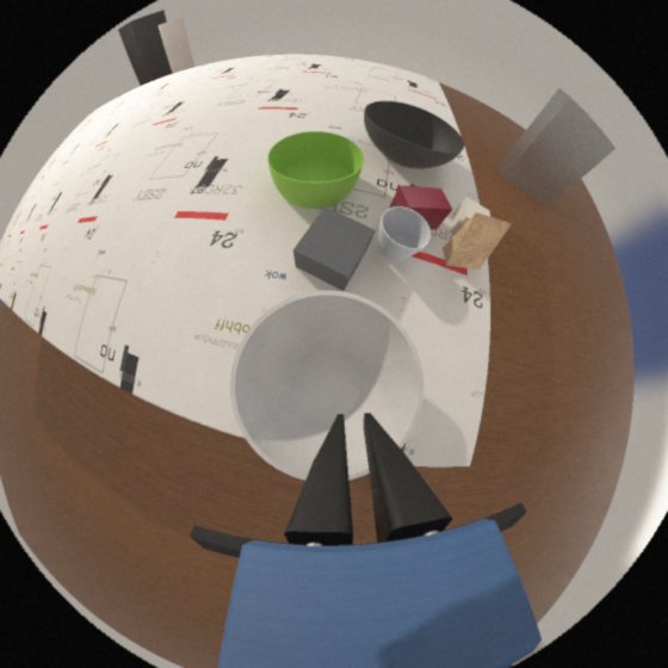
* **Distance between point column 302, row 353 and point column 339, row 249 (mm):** 104
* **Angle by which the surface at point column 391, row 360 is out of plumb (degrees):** 32
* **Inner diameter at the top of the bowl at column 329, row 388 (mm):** 137
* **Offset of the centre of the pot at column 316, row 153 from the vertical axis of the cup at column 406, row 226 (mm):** 140
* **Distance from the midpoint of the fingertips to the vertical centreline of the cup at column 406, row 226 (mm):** 186
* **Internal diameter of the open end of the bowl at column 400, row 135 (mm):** 158
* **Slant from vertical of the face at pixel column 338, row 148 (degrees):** 6
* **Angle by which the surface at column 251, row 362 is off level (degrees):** 64
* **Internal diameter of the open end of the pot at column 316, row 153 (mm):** 112
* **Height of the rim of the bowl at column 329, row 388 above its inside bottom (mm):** 56
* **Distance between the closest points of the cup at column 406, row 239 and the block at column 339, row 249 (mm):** 5
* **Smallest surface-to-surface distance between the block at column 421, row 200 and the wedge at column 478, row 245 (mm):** 29
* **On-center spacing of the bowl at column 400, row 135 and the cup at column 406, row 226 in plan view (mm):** 213
